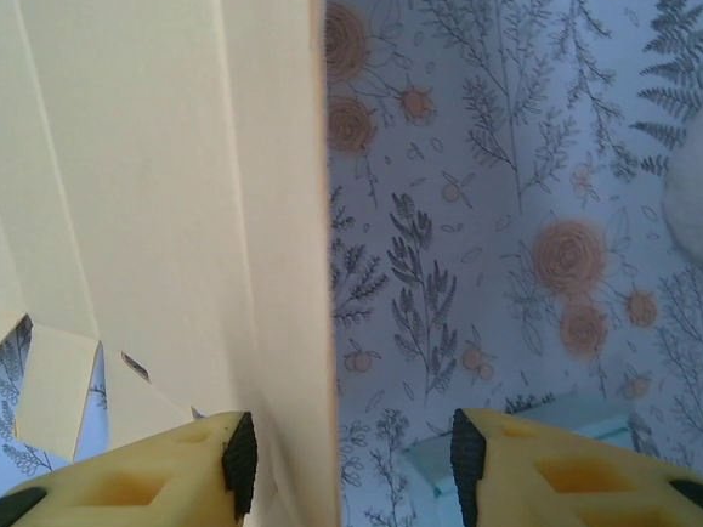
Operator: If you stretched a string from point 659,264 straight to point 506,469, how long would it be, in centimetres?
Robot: ~26.1 cm
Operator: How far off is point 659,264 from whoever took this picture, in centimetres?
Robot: It's roughly 27.4 cm from the lens.
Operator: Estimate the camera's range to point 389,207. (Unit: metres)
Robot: Depth: 0.243 m.
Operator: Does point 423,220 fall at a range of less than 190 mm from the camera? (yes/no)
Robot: no
